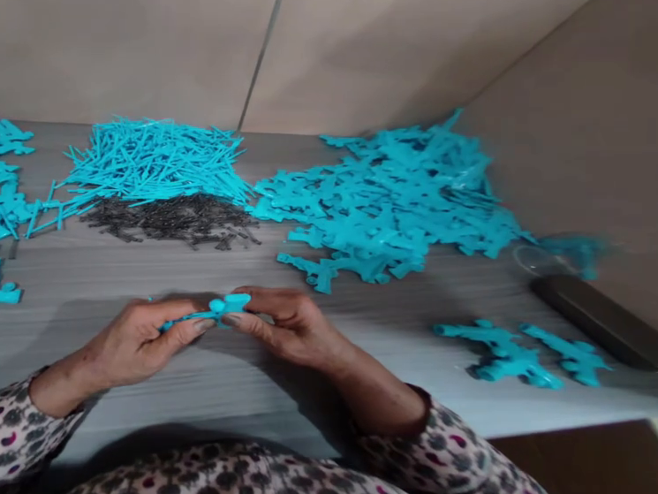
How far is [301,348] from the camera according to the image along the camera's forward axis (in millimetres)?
233

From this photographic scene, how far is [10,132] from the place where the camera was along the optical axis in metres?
0.286

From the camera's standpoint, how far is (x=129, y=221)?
0.310 metres

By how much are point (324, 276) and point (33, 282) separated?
0.363m

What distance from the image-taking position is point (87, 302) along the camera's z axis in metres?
0.234

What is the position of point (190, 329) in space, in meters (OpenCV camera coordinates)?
(-0.101, 0.087, 0.199)

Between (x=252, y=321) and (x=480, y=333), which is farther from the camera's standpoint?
(x=480, y=333)

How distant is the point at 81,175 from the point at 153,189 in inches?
4.79

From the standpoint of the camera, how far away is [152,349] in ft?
0.571

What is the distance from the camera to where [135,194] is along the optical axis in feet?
1.093

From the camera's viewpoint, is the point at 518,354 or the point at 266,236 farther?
the point at 518,354

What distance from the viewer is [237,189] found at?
0.420 meters

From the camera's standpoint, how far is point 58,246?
249mm

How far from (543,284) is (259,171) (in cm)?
48.6

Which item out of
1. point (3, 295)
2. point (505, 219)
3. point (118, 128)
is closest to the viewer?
point (3, 295)

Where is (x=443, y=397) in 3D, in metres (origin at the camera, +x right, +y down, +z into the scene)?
(0.104, 0.207, 0.381)

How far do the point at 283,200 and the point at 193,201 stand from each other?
139mm

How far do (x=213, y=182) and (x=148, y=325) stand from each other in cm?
31.1

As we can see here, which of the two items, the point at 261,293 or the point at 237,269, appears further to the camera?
the point at 237,269

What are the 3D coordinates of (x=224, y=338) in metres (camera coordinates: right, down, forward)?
(-0.105, 0.132, 0.290)

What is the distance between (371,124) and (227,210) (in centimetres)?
41.8

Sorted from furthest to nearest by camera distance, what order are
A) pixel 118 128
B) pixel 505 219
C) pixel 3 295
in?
pixel 505 219
pixel 118 128
pixel 3 295

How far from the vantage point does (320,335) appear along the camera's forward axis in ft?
0.795
